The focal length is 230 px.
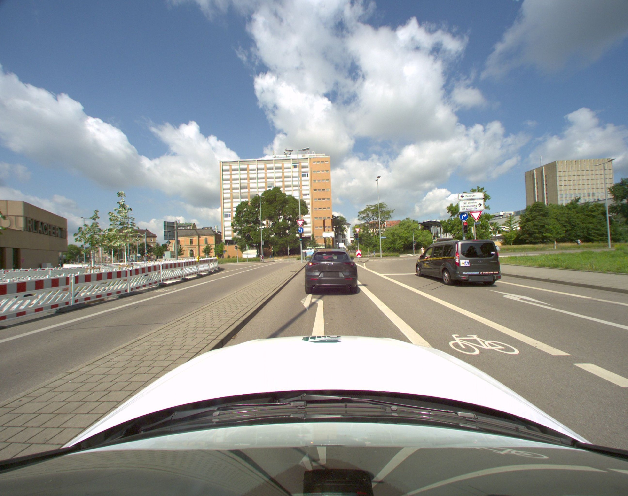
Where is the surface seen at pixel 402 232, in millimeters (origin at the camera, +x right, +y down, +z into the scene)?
(18726, -3012, 52521)

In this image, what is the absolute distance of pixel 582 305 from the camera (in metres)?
5.88

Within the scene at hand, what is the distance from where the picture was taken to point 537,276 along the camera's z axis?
33.8 feet

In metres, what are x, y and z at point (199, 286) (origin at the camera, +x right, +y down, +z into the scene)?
(-5.49, 1.83, 10.83)

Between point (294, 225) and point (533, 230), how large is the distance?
2342 inches

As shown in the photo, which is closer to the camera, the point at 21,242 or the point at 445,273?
the point at 445,273

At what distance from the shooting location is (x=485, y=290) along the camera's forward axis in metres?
8.07

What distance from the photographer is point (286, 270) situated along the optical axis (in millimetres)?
15441

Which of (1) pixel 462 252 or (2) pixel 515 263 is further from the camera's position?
(2) pixel 515 263

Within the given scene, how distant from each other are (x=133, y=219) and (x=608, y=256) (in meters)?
30.9

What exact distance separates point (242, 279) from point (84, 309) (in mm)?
6239

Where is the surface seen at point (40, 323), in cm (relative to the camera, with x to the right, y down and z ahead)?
(-691, 189, 585)

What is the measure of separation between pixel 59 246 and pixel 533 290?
47914 mm

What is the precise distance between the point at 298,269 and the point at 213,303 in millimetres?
10548

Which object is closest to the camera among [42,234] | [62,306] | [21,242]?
[62,306]

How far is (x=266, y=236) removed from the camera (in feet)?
201

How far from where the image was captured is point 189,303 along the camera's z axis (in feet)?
23.2

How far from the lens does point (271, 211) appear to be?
62.7m

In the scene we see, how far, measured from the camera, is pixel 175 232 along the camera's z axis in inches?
1199

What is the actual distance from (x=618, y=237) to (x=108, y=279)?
87.0 metres

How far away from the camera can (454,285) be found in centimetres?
917

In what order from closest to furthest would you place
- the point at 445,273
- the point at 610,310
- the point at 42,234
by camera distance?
the point at 610,310, the point at 445,273, the point at 42,234

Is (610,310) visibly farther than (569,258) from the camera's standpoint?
No
